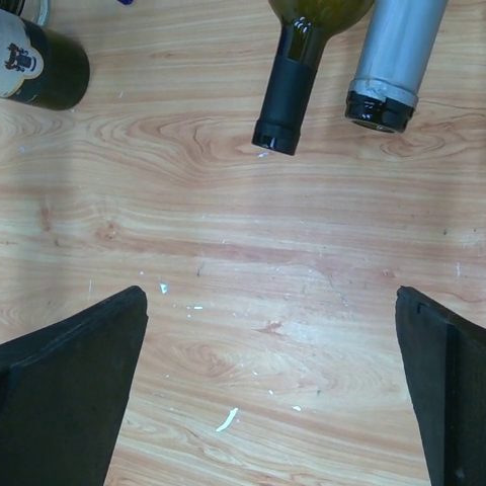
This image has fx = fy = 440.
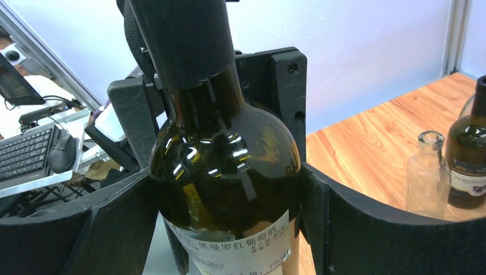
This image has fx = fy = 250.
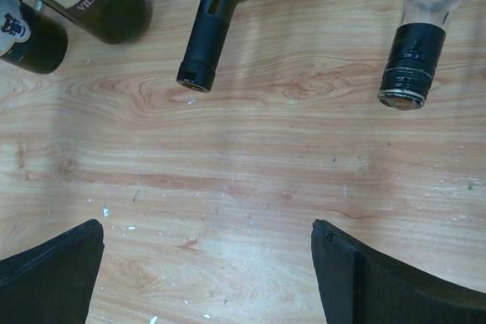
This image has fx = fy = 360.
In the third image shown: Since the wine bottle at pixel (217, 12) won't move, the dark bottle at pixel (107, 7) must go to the right in the image to meet it.
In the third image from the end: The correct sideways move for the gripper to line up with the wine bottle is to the right.
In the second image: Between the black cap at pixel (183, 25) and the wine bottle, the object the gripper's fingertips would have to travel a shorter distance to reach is the wine bottle.
